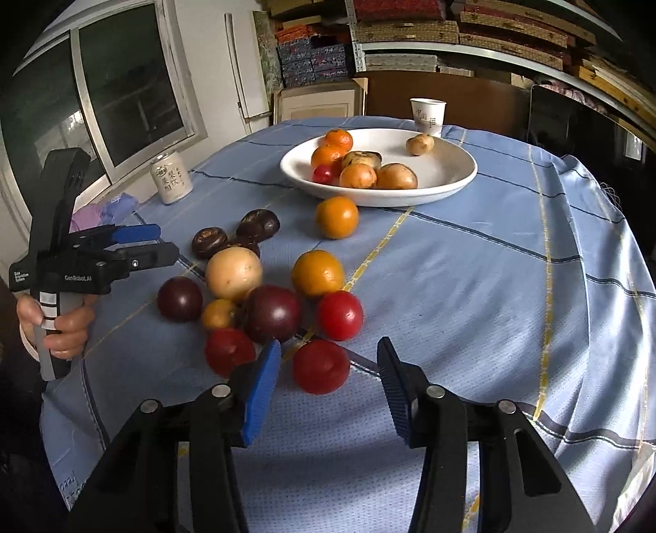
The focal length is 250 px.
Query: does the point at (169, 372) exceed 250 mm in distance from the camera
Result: no
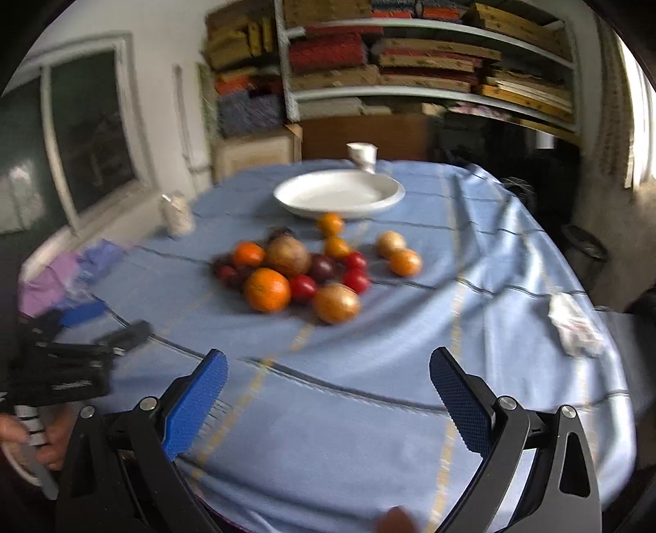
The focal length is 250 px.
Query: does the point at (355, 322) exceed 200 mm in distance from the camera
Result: yes
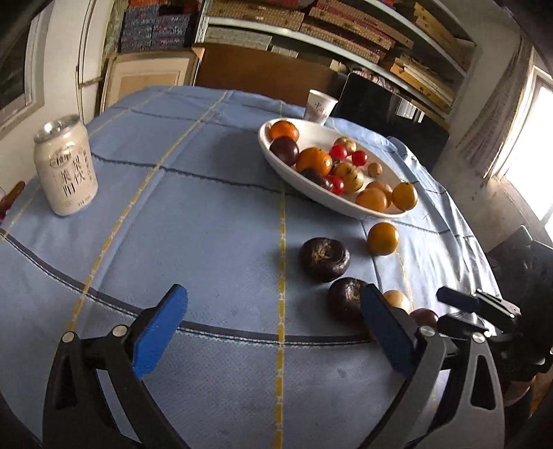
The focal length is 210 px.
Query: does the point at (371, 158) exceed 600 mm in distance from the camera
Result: no
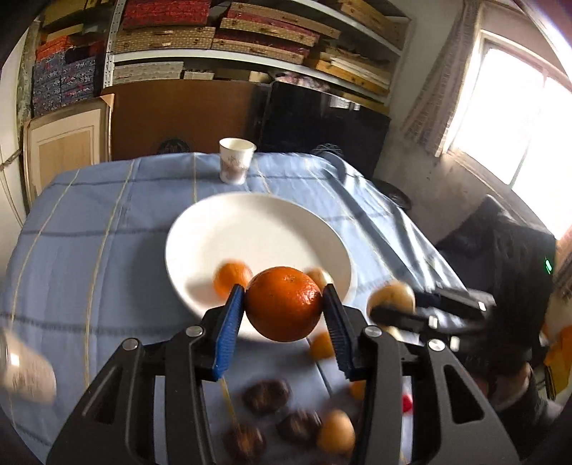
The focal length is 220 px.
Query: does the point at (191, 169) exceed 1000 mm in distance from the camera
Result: no
